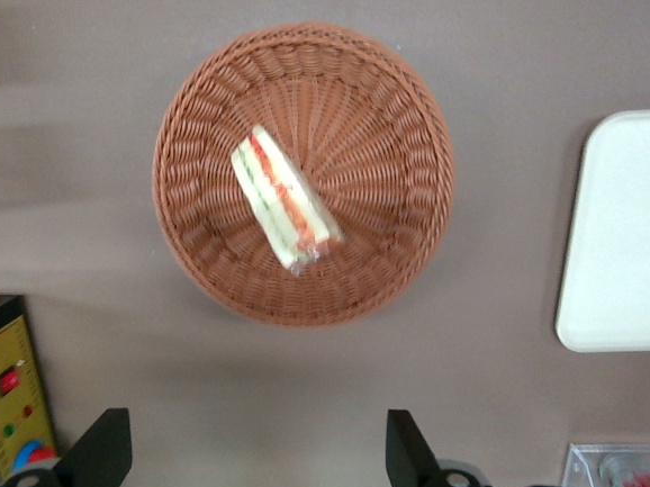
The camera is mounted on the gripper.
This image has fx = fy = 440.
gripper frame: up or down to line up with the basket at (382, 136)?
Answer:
up
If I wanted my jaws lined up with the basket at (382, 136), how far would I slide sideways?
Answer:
right by 4.1 inches
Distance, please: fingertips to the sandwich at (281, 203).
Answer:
9.9 inches
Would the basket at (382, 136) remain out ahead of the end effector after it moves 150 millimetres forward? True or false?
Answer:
true
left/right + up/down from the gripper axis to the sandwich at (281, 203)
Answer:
right by 0.1 inches and up by 3.1 inches
